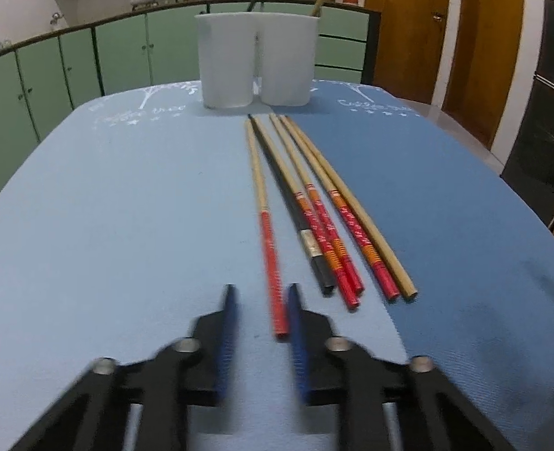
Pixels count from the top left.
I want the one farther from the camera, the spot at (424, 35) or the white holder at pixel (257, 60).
spot at (424, 35)

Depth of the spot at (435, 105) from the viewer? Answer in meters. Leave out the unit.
2.33

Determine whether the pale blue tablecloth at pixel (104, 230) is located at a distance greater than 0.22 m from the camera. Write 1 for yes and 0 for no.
0

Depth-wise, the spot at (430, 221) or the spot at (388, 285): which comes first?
spot at (388, 285)

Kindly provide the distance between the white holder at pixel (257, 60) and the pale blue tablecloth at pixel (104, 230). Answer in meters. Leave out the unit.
0.26

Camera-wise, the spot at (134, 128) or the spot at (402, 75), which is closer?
spot at (134, 128)

